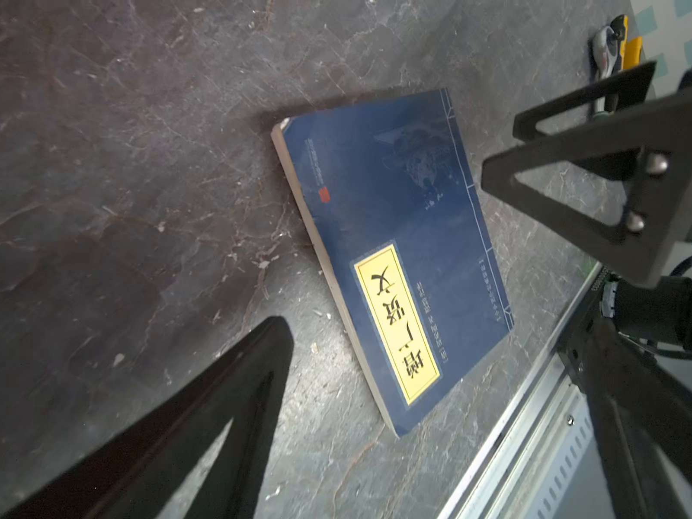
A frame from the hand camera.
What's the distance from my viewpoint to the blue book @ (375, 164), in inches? 6.9 in.
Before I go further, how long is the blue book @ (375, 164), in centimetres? 18.3 cm.
